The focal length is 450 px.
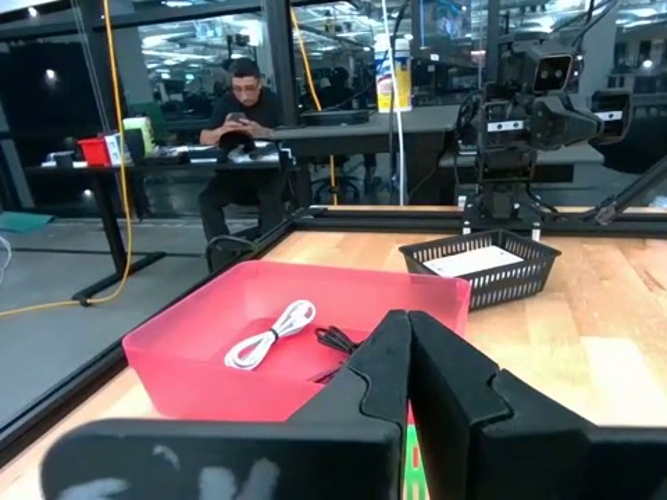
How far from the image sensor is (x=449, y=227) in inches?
29.31

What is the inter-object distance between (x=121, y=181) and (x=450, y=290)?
231.1 centimetres

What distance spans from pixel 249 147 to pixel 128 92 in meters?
2.04

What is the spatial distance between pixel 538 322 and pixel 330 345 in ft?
0.73

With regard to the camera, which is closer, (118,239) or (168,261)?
(118,239)

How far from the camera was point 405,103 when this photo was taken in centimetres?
138.3

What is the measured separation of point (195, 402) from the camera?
1.145 feet

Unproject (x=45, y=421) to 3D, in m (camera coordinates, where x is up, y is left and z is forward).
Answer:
(-0.139, 0.234, 0.374)

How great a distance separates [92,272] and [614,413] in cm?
326.5

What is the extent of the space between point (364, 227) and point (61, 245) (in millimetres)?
3569

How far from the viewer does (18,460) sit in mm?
337

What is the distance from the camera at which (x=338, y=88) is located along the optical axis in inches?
124.89

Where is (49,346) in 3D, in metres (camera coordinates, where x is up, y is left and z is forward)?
(-0.453, 1.331, 2.167)

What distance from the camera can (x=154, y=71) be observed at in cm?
363.3

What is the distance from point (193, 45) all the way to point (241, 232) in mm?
1528

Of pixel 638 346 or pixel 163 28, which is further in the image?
pixel 163 28

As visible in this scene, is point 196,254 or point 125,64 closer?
point 196,254

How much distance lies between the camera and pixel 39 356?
2.09m

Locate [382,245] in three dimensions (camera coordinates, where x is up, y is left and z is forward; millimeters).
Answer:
(8, -80, 723)

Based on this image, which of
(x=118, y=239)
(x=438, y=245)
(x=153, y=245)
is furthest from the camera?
(x=153, y=245)

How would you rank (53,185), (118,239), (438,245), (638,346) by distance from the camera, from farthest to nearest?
(53,185) → (118,239) → (438,245) → (638,346)

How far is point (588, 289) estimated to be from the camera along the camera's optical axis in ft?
1.70

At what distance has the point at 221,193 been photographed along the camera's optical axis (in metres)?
2.60
